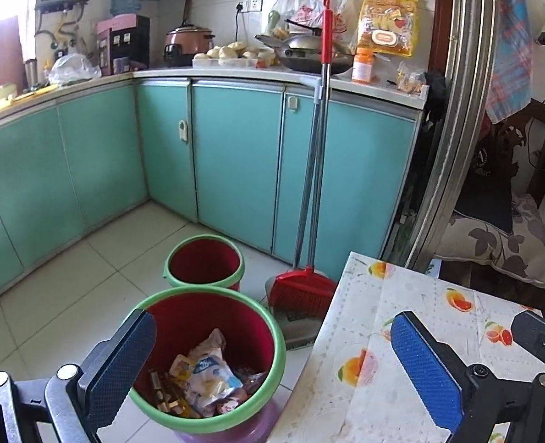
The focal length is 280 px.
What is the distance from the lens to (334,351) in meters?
0.40

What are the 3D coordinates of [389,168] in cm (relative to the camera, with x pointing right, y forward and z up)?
(34.8, 78.0, 15.9)

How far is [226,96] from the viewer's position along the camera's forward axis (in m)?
0.96

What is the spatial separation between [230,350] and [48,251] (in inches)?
45.89

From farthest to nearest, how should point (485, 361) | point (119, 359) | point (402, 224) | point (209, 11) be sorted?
point (209, 11), point (402, 224), point (485, 361), point (119, 359)

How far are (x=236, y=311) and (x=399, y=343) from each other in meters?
0.40

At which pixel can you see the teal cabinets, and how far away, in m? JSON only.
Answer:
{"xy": [231, 155], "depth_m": 1.081}

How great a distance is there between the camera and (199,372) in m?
0.40

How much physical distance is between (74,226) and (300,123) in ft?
3.90

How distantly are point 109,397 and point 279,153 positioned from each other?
3.107ft

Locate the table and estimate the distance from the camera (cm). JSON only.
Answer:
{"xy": [373, 384], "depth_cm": 35.1}

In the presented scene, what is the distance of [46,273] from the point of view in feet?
3.32

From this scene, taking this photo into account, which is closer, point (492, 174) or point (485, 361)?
point (485, 361)

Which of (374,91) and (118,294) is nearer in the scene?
(374,91)

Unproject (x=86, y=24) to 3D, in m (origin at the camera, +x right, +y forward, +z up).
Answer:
(-1.131, 1.117, 1.208)

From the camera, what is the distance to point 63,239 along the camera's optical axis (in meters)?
1.14

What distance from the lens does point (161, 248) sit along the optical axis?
1.26 m

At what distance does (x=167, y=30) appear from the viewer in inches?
61.50

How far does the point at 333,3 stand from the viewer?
0.97 m
